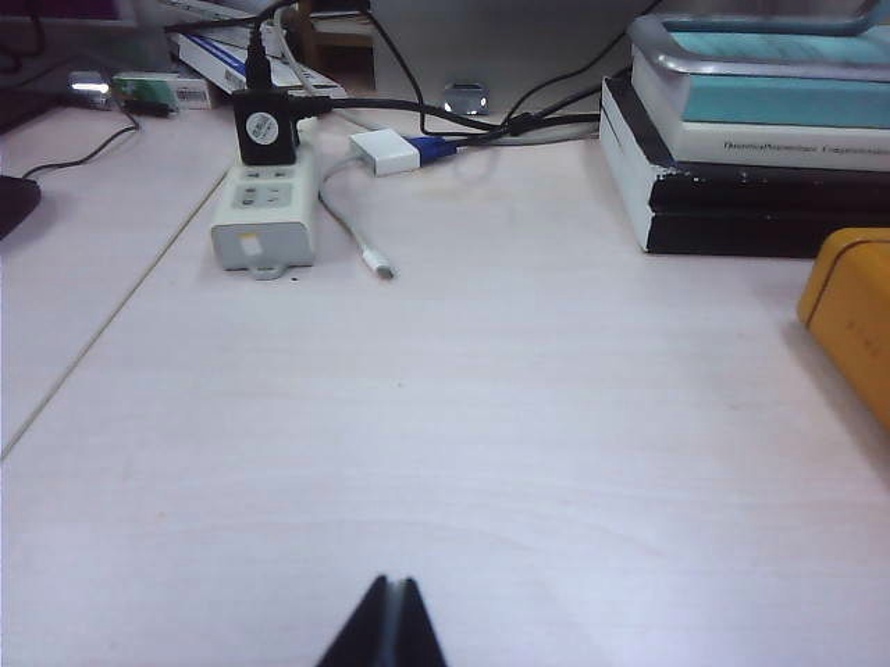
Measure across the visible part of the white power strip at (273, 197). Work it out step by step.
Actual span ~ 5.8 cm
Edge pixels: (221, 194), (316, 200)
Span in pixels = sqrt((316 - 221)**2 + (200 - 194)**2) = 95 px
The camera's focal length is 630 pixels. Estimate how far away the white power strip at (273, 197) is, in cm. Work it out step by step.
Distance from the camera = focal length * actual span / span in pixels = 630 * 5.8 / 95 = 38.5 cm
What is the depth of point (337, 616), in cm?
21.9
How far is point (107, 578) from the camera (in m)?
0.230
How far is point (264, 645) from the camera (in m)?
0.211
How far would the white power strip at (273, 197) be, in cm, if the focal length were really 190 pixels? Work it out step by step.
Distance from the camera = focal length * actual span / span in pixels = 190 * 5.8 / 95 = 11.6 cm
